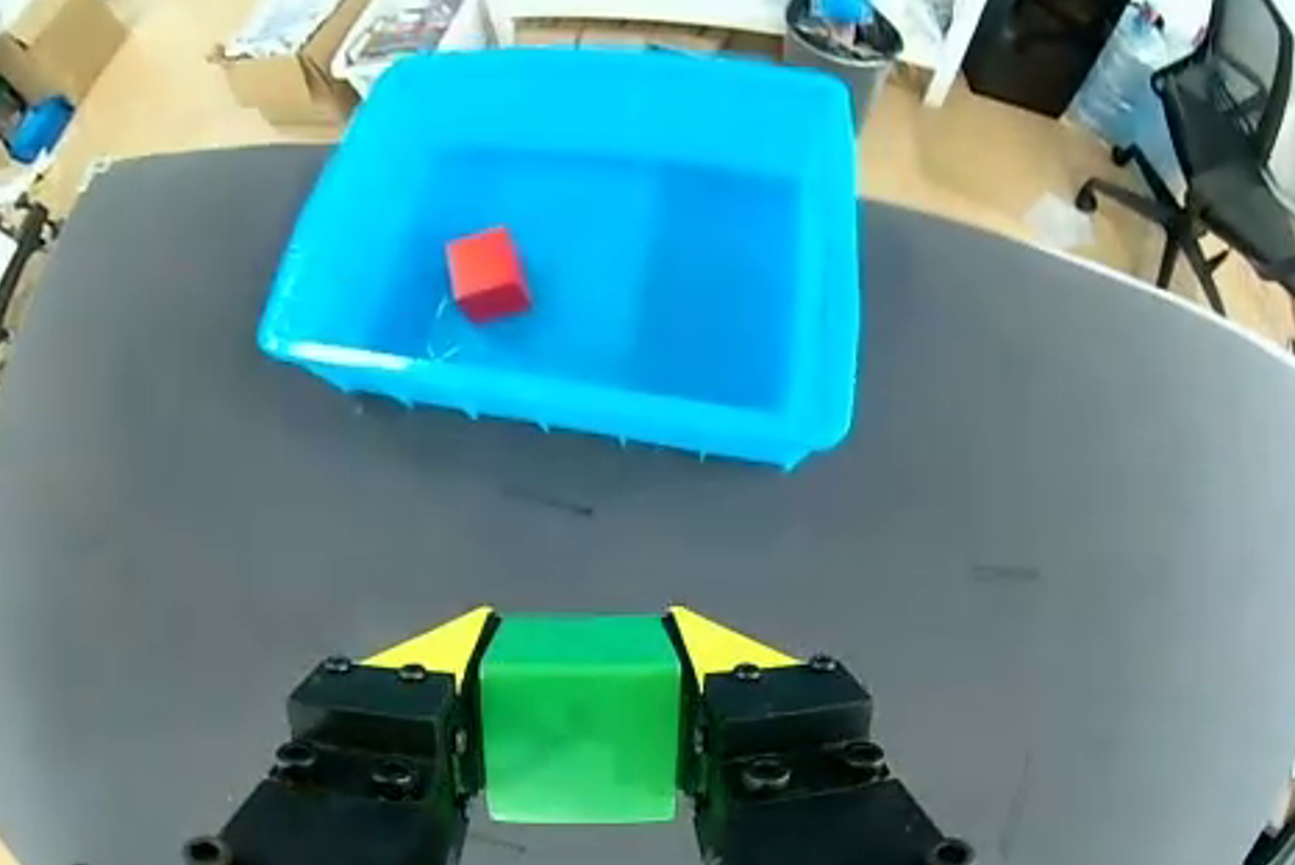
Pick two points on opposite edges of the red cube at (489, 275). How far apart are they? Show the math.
True size ≈ 3.2 cm
Endpoints: (451, 286), (521, 267)
Apparent size = sqrt((521 - 451)^2 + (286 - 267)^2) = 73 px
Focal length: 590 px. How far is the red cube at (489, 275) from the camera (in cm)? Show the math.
Depth = focal length * true size / apparent size = 590 * 3.2 / 73 = 25.9 cm
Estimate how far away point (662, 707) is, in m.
0.088
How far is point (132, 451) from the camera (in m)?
0.275
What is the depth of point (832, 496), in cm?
23.6
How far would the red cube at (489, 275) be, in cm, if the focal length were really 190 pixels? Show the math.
Depth = focal length * true size / apparent size = 190 * 3.2 / 73 = 8.3 cm
